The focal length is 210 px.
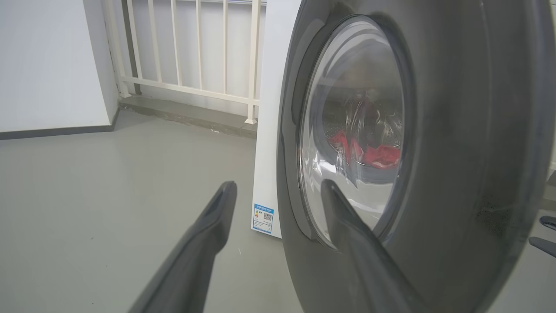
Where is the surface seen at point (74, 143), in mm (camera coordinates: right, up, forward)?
(-1284, 166, 1287)

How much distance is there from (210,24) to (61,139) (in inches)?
49.62

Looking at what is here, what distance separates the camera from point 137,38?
1700 mm

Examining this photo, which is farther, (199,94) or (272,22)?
(199,94)

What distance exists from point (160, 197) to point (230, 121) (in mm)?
894

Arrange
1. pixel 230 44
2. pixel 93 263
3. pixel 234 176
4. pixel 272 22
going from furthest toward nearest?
pixel 230 44
pixel 234 176
pixel 93 263
pixel 272 22

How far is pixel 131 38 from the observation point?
169.9 centimetres

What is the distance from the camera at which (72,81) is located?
1.27 m

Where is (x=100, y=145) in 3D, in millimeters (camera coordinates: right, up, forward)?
(-1102, 147, 1282)

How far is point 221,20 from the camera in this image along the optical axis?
1.44 m

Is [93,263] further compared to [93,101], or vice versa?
[93,101]

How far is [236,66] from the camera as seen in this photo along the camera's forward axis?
5.118 feet

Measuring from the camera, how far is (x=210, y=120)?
5.396 feet

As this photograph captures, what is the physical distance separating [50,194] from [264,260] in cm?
95.7

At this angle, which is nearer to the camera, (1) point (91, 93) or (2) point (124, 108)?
(1) point (91, 93)

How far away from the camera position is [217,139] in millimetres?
1530

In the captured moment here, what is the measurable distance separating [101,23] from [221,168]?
145.0 cm

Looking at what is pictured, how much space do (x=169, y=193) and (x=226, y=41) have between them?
3.820ft

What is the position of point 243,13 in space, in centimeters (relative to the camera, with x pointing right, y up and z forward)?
(-23.2, 104.7, 138.5)

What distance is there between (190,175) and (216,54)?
101.2cm

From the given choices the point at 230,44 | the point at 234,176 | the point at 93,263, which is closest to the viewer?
the point at 93,263

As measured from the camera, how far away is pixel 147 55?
5.766 ft

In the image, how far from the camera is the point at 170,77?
1.78 metres
